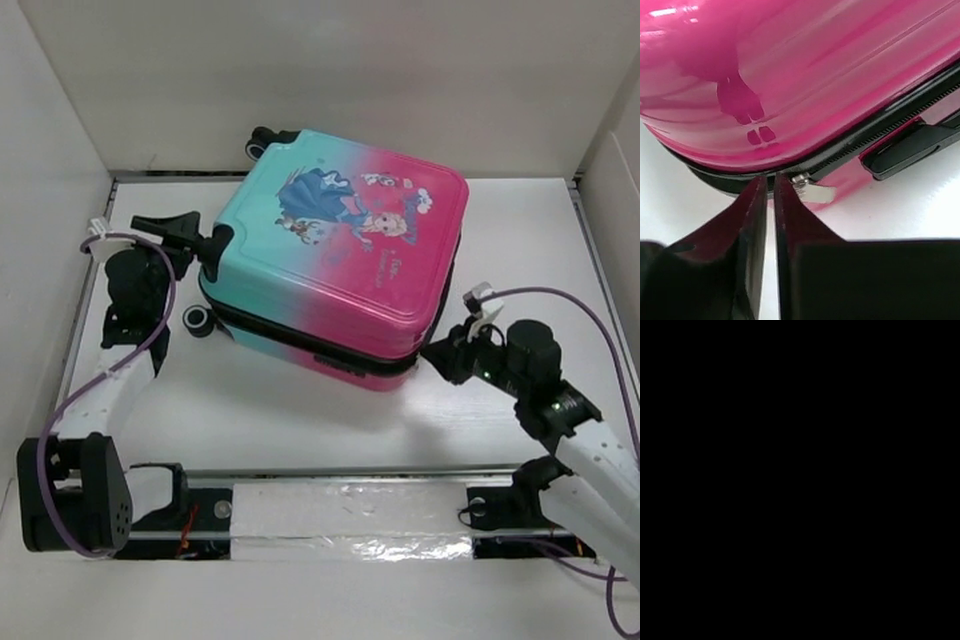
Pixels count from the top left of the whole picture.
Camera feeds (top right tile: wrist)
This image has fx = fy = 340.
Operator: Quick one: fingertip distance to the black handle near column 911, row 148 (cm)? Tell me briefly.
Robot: About 9.9 centimeters.
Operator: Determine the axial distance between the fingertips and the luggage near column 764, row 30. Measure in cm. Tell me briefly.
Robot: It's 0.9 centimeters.
